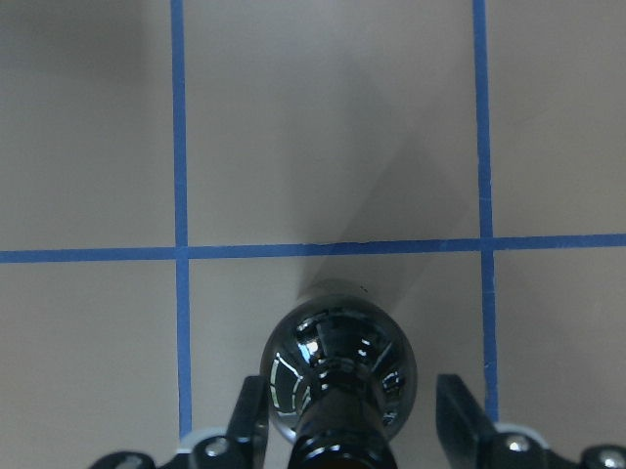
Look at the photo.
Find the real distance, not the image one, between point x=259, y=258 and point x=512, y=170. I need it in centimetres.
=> 21.1 cm
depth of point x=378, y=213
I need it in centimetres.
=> 35.9 cm
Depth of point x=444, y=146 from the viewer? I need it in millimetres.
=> 358 mm
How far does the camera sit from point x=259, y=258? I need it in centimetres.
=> 36.2 cm
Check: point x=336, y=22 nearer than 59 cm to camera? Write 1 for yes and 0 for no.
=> 1
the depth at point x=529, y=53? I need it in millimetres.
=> 357 mm
